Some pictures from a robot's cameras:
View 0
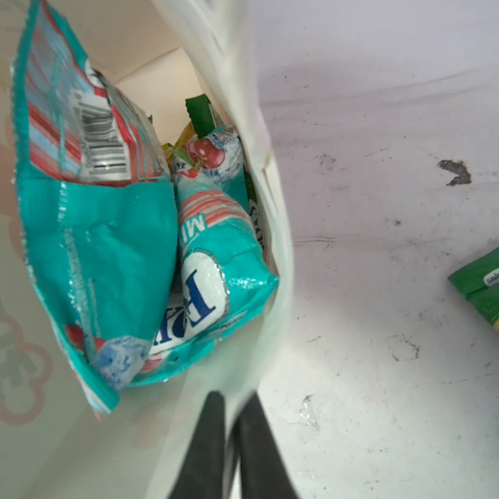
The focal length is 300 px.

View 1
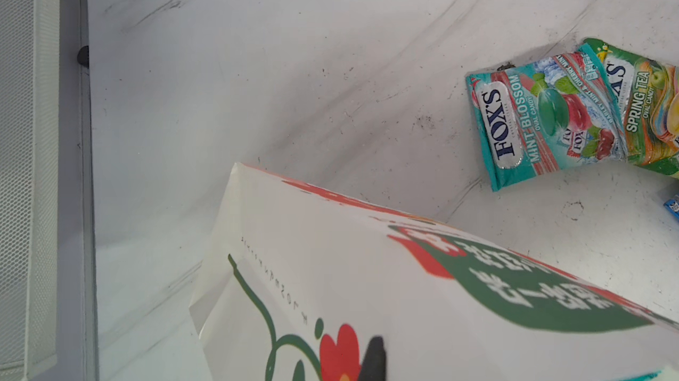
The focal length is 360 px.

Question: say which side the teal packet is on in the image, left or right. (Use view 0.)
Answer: Left

